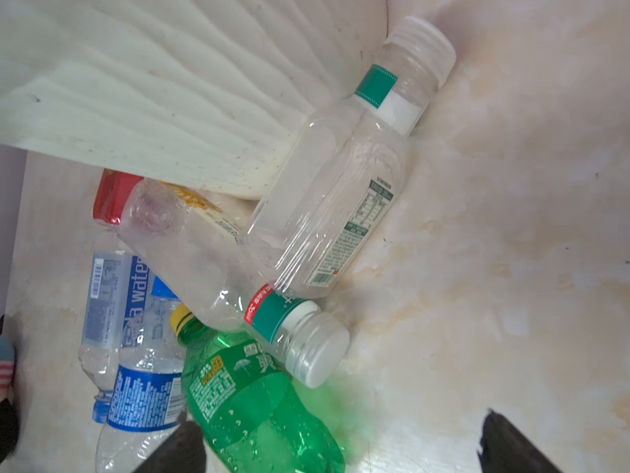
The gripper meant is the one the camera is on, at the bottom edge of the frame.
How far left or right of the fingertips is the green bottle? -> 3.9 centimeters left.
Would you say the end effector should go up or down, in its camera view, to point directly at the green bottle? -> Needs to go down.
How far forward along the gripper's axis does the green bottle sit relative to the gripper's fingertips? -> About 6.6 centimeters, forward only.
